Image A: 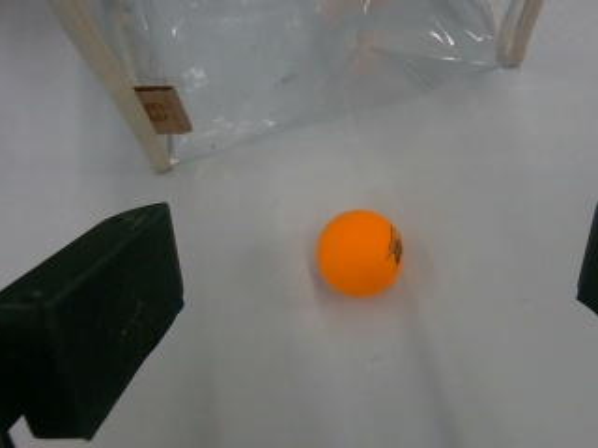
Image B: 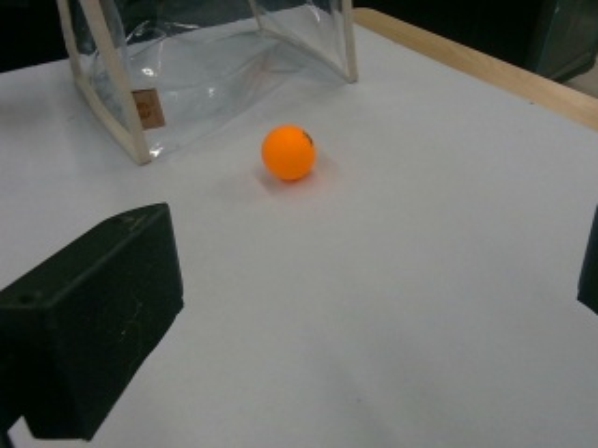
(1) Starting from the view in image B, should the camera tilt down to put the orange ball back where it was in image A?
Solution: No
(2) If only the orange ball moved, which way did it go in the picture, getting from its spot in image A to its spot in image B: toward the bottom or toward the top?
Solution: Toward the top
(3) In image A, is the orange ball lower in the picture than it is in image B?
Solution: Yes
